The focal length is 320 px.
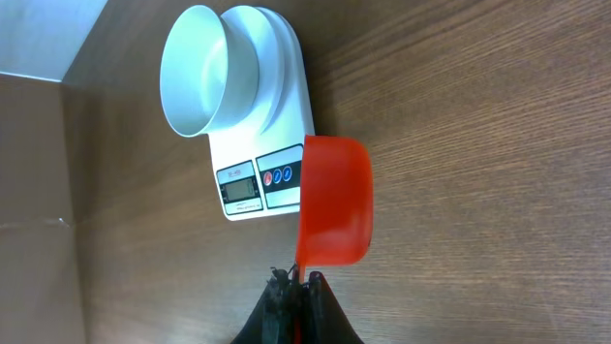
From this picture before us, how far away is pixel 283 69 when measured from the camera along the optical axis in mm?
292

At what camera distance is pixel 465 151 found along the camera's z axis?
0.22 metres

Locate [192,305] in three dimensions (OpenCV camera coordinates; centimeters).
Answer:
(-17.1, 20.1, 47.1)

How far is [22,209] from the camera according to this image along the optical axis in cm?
79.9

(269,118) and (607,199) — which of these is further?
(269,118)

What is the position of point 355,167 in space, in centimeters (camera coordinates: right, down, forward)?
(1.6, -0.2, 10.2)

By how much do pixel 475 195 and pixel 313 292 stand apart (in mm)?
184

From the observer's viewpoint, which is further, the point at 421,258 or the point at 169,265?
the point at 169,265

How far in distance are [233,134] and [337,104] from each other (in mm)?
119

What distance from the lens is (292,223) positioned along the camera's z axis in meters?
0.33

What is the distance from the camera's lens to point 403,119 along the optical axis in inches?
9.86

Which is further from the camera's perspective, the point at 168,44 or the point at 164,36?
the point at 164,36

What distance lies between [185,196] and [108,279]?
1.335 ft

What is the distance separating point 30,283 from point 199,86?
0.81 meters

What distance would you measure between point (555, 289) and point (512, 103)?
0.12m

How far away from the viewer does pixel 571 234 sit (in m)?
0.19

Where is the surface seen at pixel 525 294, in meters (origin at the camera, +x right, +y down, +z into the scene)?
(0.141, 0.079, 0.202)

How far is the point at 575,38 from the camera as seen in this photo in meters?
0.18

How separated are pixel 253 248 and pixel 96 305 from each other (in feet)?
2.11

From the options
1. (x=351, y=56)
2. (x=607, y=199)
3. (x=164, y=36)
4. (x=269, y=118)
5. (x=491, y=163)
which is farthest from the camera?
(x=164, y=36)

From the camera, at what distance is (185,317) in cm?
48.5

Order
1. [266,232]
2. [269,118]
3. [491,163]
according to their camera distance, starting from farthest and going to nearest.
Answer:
1. [266,232]
2. [269,118]
3. [491,163]

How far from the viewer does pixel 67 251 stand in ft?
2.78
